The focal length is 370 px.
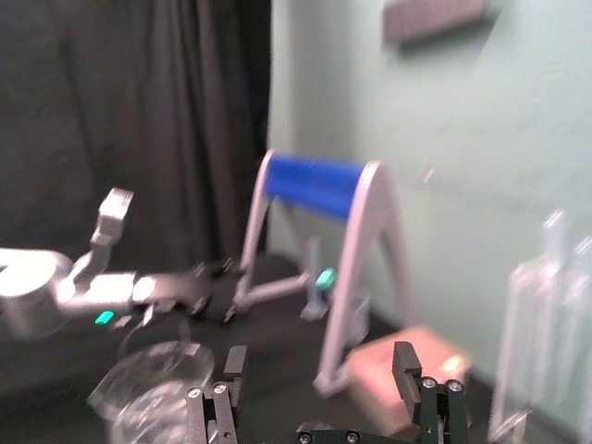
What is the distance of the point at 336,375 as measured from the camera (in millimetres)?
452

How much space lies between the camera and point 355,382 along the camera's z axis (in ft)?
1.430

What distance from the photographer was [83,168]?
1172mm

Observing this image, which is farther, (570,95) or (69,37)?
(69,37)

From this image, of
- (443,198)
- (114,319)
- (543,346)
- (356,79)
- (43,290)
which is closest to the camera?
(543,346)

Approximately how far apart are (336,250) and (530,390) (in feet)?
2.750

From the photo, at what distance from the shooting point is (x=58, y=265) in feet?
1.506

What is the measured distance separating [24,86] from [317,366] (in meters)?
1.186

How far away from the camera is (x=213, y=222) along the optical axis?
1.151 meters

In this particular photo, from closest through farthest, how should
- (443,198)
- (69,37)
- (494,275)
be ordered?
(494,275) < (443,198) < (69,37)

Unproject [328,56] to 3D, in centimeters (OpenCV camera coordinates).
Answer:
(8.7, -50.8, 107.8)

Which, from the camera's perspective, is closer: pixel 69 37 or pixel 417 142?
pixel 417 142

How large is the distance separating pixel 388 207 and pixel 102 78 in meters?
1.087

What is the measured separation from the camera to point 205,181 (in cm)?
111.8

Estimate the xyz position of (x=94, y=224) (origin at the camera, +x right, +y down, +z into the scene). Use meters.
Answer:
(-0.694, -0.012, 1.226)

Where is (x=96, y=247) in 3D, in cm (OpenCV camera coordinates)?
(-22.8, 2.2, 40.6)

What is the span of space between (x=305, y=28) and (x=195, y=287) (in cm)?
99.8

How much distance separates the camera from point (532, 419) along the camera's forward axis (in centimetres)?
39.0

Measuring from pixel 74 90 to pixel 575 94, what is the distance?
4.143 ft

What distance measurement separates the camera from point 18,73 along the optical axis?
1059 millimetres

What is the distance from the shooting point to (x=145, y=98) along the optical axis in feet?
3.823

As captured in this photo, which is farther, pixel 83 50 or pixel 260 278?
pixel 83 50

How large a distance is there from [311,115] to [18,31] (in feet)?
2.899
